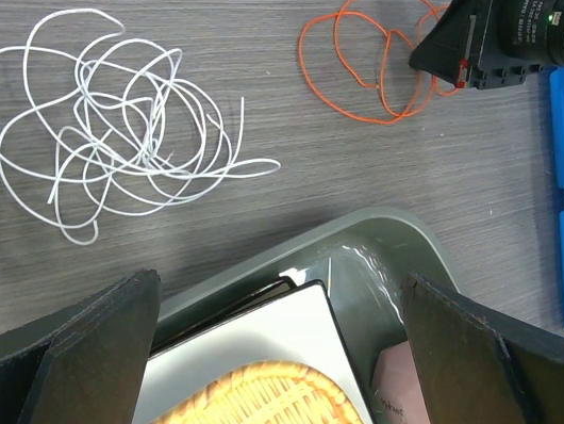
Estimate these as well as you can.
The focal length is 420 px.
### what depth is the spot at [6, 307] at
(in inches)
About 10.1 inches.

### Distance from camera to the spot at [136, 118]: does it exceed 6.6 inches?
Yes.

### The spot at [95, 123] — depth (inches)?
About 11.4 inches.

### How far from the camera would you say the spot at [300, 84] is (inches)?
About 13.6 inches.

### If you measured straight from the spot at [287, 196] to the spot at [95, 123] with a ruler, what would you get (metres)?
About 0.147 metres.

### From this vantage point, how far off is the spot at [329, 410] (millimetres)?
About 247 millimetres.

